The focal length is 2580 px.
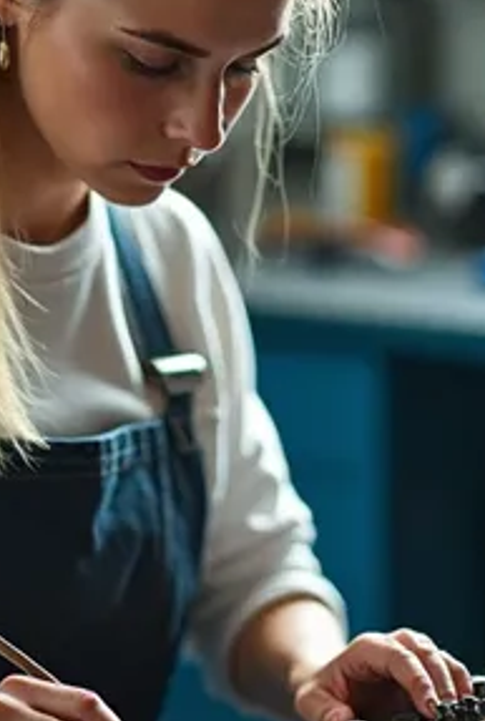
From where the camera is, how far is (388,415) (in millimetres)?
3514

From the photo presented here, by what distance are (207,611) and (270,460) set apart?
0.12 metres

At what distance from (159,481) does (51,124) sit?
292 millimetres

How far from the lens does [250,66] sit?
1652 mm

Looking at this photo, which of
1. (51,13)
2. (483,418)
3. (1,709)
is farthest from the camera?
(483,418)

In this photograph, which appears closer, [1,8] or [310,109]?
[1,8]

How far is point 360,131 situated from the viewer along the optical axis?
405 cm

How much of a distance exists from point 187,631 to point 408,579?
172cm

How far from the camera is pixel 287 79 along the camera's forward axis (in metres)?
3.78

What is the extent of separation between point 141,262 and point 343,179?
7.01 feet

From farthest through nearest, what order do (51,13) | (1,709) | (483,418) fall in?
(483,418) > (51,13) > (1,709)

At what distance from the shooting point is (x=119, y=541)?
1.77 metres

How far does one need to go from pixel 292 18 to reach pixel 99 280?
24 centimetres

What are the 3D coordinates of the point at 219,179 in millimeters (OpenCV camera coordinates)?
(-34, -274, 3921)

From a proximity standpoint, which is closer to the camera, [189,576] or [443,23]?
[189,576]

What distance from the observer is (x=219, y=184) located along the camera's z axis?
154 inches

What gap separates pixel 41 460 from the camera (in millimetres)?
1715

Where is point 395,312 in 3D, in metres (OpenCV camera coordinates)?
(0.20, -0.06, 3.42)

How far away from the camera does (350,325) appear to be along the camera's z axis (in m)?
3.46

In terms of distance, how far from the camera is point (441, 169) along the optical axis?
396cm

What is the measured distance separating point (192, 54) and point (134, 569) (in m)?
0.39

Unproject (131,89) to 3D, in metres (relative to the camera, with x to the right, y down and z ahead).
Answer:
(-0.07, -0.17, 1.61)

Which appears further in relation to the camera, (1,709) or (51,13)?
(51,13)
